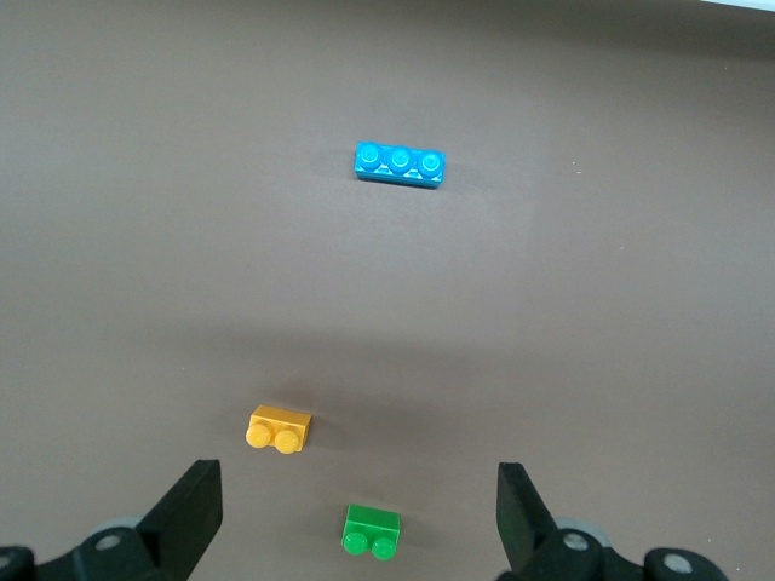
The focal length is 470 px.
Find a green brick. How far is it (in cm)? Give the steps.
Location: (372, 530)
Edge pixels: (344, 527), (399, 538)
Size in pixels = √((399 - 344)² + (538 - 527)²) = 56 px
True size ≈ 6.3 cm
Depth = focal length × true size / size in pixels = 470 × 6.3 / 56 = 52.9 cm
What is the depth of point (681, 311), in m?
0.559
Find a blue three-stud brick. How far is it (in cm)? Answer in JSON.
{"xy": [400, 162], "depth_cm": 48.5}
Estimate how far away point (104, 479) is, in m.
0.562
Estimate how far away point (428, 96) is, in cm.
53.2
